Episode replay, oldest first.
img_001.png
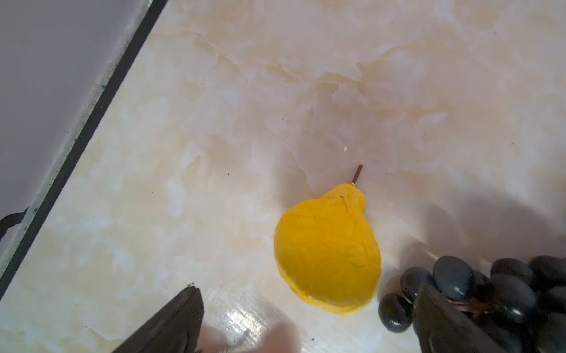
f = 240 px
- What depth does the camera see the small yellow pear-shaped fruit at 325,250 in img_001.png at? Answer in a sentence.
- That's 9.7 centimetres.
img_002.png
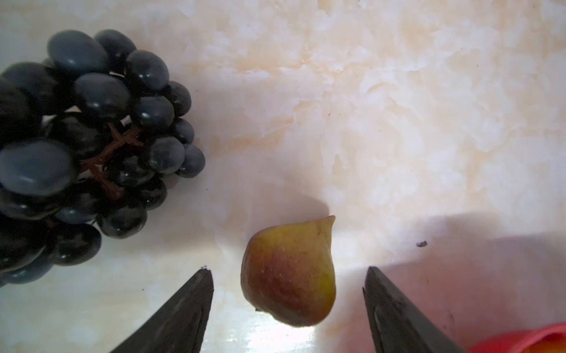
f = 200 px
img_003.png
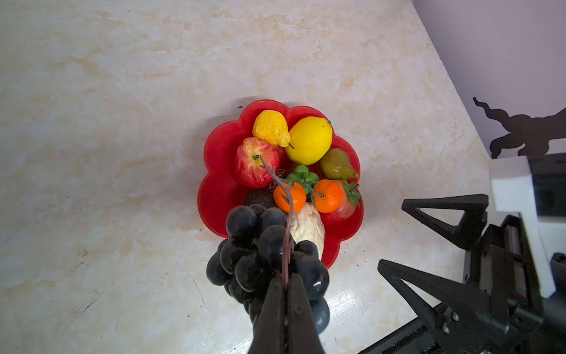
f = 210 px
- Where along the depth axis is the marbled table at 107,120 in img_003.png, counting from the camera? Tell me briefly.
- Maybe 31.7 centimetres.
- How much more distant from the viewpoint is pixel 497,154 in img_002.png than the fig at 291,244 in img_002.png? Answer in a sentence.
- Pixel 497,154 in img_002.png is 6.0 centimetres farther back.
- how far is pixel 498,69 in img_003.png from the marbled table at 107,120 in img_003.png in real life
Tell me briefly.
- Around 84.5 centimetres.
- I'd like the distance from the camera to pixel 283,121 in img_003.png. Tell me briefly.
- Roughly 32.3 centimetres from the viewpoint.
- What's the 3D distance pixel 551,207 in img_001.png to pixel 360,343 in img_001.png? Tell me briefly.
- Straight line: 13.0 centimetres.
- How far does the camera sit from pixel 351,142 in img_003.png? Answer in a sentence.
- It's roughly 42.6 centimetres from the lens.
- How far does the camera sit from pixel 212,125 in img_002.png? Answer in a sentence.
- I'd say 12.9 centimetres.
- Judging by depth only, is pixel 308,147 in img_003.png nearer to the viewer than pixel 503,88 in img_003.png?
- yep
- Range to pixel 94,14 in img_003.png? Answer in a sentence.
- I'd estimate 35.0 centimetres.
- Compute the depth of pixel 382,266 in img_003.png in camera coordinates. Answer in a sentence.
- The camera is 21.0 centimetres from pixel 382,266 in img_003.png.
